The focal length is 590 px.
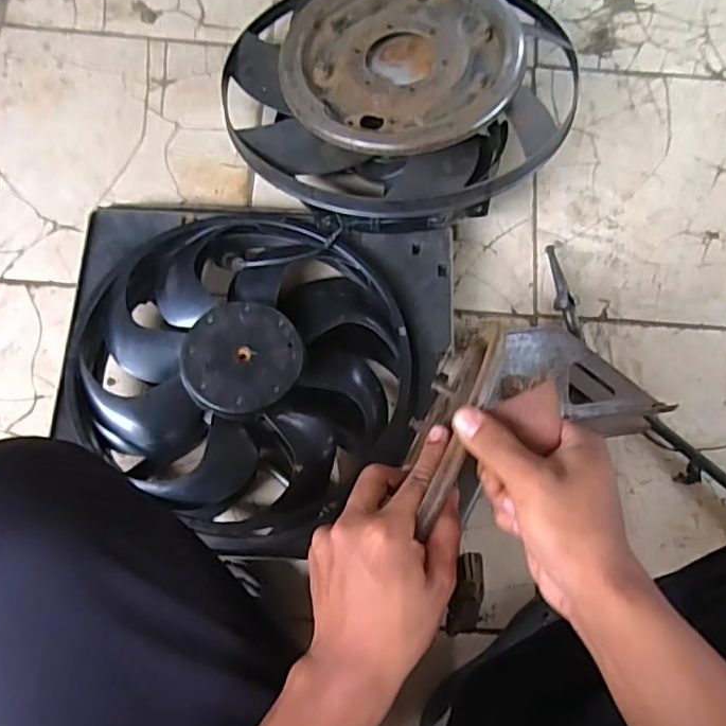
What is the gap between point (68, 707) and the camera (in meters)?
0.308

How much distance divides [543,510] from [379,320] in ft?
1.365

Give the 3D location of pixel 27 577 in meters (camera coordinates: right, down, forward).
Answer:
(-0.174, 0.111, 0.305)

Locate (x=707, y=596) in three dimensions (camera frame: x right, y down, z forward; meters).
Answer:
(0.238, 0.161, 0.399)

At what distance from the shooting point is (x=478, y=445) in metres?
0.364

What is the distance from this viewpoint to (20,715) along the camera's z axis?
0.306m

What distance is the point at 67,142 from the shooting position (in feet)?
2.666

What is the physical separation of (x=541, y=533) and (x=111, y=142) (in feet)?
2.522

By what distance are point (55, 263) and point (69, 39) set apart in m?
0.325

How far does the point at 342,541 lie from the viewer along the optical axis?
350 millimetres

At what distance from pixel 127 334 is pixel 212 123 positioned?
0.347m

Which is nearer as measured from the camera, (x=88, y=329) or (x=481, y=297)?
(x=88, y=329)

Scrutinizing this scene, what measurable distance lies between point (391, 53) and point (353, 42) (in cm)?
4.9

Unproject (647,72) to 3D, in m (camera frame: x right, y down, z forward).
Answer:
(0.414, -0.422, 0.870)

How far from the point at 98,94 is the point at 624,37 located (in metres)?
0.758

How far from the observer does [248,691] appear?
0.341 meters

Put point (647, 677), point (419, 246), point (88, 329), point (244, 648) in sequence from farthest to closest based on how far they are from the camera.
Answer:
point (419, 246)
point (88, 329)
point (244, 648)
point (647, 677)

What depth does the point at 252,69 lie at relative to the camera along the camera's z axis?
798 millimetres

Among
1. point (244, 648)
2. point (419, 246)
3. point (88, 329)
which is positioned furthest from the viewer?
point (419, 246)

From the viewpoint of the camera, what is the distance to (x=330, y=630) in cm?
34.5

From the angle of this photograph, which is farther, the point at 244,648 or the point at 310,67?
the point at 310,67

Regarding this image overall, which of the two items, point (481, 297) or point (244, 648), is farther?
point (481, 297)

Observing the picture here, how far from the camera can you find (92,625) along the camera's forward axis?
12.21 inches
